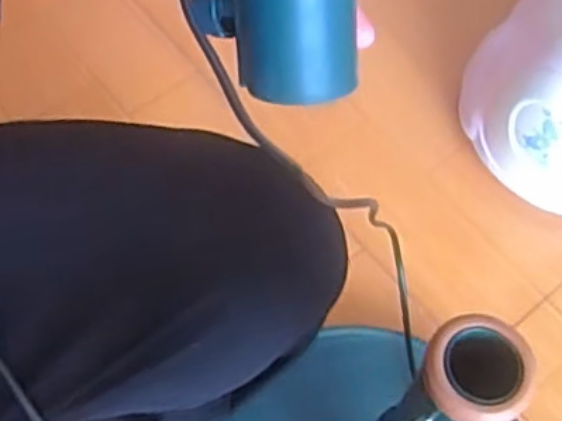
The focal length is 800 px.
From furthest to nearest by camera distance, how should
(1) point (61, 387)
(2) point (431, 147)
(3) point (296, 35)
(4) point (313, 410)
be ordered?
(2) point (431, 147)
(4) point (313, 410)
(1) point (61, 387)
(3) point (296, 35)

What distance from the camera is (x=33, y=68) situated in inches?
34.44

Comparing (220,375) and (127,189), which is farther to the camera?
(220,375)

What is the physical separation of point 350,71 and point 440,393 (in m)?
0.132

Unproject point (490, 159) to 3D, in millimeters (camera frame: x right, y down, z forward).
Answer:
(211, -52, 811)

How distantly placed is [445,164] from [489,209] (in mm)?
64

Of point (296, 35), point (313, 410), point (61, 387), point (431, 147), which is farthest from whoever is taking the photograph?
point (431, 147)

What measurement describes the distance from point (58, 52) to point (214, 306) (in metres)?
0.535

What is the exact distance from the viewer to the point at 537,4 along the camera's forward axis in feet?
2.455

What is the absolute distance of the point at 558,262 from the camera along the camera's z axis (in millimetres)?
785

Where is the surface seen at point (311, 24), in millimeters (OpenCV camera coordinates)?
(9, -55, 234)

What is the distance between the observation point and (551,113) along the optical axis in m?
0.707

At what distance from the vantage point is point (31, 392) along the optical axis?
43.0cm

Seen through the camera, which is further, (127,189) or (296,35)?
(127,189)

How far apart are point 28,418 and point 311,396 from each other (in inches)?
11.59

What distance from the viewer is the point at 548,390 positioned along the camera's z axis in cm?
72.8

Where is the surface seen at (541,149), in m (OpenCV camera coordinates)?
(0.239, -0.056, 0.738)

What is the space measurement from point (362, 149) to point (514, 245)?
176 mm

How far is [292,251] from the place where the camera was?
0.455 metres

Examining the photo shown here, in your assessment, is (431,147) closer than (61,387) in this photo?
No

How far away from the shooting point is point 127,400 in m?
0.465

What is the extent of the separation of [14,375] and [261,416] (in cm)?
29.5

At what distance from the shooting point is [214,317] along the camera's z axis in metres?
0.444
